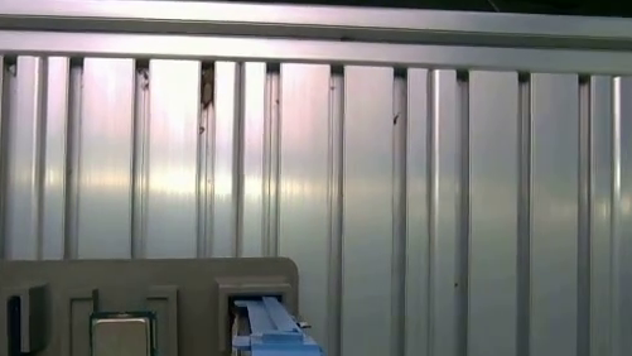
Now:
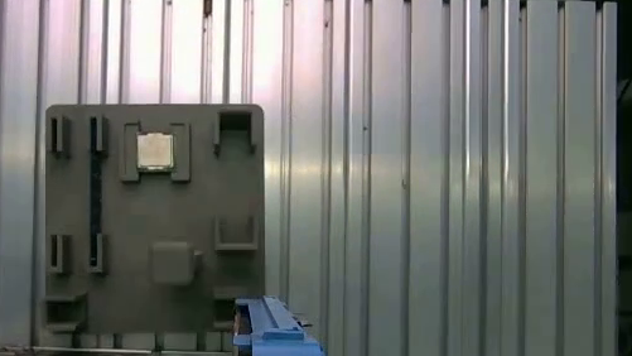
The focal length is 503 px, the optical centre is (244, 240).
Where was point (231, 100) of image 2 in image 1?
[246, 246]
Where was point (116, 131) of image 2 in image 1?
[58, 306]
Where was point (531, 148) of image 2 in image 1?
out of view
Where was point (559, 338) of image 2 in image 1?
out of view
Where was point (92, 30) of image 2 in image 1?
[20, 134]
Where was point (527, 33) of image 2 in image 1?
out of view
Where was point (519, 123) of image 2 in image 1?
out of view
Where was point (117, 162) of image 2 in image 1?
out of view
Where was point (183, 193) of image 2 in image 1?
out of view
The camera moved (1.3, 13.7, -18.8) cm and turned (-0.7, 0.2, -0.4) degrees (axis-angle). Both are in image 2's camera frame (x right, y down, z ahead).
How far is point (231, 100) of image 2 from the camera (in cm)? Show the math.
In image 1: (246, 246)
Lens distortion: small
Corrected for the turn = (246, 246) rotated by (0.7, -0.2, 0.4) degrees = (244, 240)
Shift in y = 240 - 100 = 140 px
Pixels from centre = 240 - 240 = 0 px
Depth = (focal length * move down - pixels from centre * move ahead) / shift = (503 * 13.7 - 0 * (-18.8)) / 140 = (6891.1 - 0) / 140 = 6891.1 / 140 = 49.2 cm
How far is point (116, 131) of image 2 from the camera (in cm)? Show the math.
In image 1: (58, 306)
Lens distortion: small
Corrected for the turn = (58, 306) rotated by (0.7, -0.2, 0.4) degrees = (56, 299)
Shift in y = 299 - 131 = 168 px
Pixels from centre = 299 - 240 = 59 px
Depth = (focal length * move down - pixels from centre * move ahead) / shift = (503 * 13.7 - 59 * (-18.8)) / 168 = (6891.1 - (-1109.2)) / 168 = 8000.3 / 168 = 47.6 cm
